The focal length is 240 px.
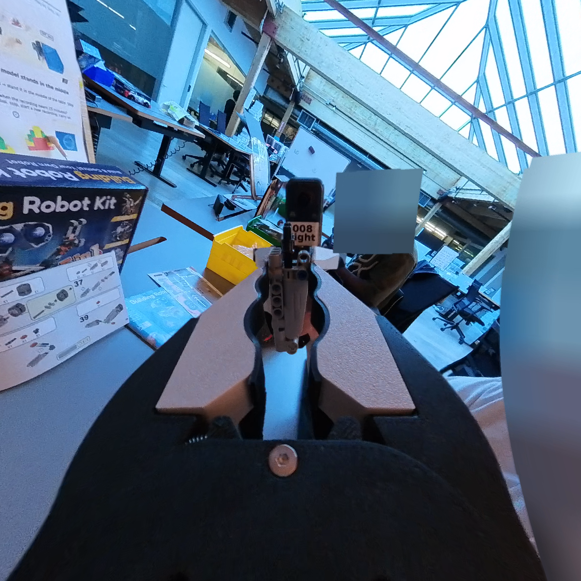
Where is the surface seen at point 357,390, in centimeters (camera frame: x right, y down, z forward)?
(1.9, 2.8, 6.8)

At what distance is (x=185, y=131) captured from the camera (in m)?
2.720

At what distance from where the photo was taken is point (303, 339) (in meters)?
0.273

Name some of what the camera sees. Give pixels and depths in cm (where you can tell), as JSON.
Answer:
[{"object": "bench", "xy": [56, 418], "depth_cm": 28.0}, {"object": "open instruction sheet", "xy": [56, 311], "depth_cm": 30.5}, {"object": "grey building-brick assembly", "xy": [287, 301], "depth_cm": 14.4}, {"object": "dark kit box", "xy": [63, 214], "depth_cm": 27.0}, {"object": "skylight", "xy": [471, 63]}]

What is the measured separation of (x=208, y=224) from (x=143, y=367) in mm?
993

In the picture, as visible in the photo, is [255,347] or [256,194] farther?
[256,194]

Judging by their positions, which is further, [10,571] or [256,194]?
[256,194]

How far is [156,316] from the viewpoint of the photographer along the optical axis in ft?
1.533

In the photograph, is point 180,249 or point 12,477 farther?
point 180,249

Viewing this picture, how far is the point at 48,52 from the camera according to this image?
0.312 m

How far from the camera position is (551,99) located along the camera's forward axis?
4.813m

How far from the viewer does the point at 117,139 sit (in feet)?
11.480

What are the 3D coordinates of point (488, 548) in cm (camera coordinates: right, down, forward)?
(3.2, 4.2, 4.0)

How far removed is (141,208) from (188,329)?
372 millimetres

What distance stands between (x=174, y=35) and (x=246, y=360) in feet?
23.739

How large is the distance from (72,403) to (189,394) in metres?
0.351

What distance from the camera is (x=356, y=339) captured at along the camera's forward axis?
0.084m

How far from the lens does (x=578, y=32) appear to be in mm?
4042
